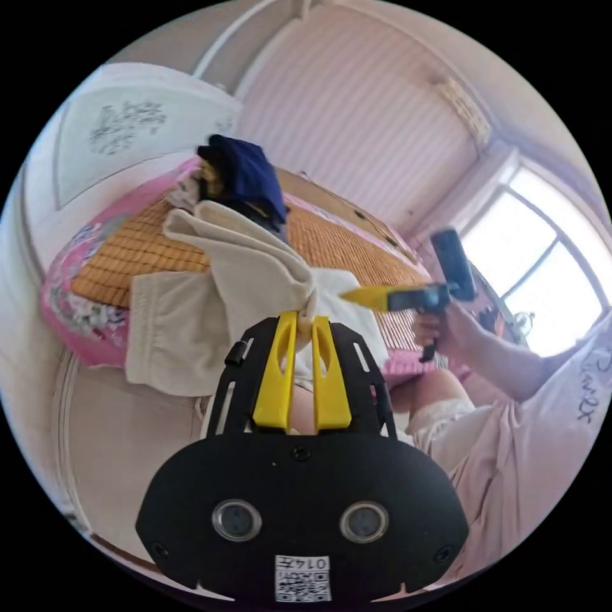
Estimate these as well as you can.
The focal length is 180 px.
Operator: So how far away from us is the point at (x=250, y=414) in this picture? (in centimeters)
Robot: It's about 6.1 cm away.
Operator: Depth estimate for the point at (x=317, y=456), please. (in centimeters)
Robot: It's about 4.5 cm away.
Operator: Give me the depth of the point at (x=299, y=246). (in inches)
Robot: Roughly 30.3 in from the viewpoint.
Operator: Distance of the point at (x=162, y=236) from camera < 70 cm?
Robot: yes
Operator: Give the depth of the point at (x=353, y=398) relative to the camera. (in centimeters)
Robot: About 6.9 cm.
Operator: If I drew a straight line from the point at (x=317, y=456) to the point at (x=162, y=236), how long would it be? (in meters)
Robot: Looks like 0.656 m.
